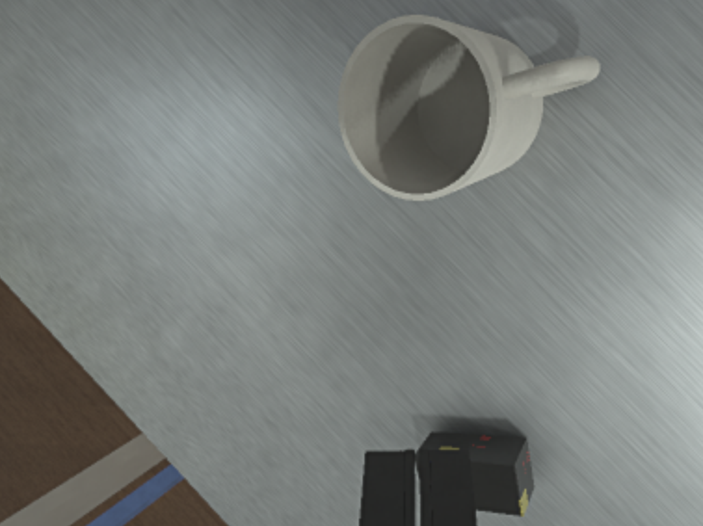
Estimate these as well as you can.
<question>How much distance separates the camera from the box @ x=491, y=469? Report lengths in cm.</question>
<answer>34</answer>
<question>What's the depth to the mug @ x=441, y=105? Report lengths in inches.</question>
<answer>13</answer>
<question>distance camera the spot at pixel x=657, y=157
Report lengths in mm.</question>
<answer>278</answer>
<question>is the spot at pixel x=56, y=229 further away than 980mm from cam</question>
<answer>nope</answer>
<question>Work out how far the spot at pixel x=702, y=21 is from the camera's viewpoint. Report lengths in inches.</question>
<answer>10</answer>
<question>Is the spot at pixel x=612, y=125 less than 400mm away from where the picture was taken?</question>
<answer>yep</answer>
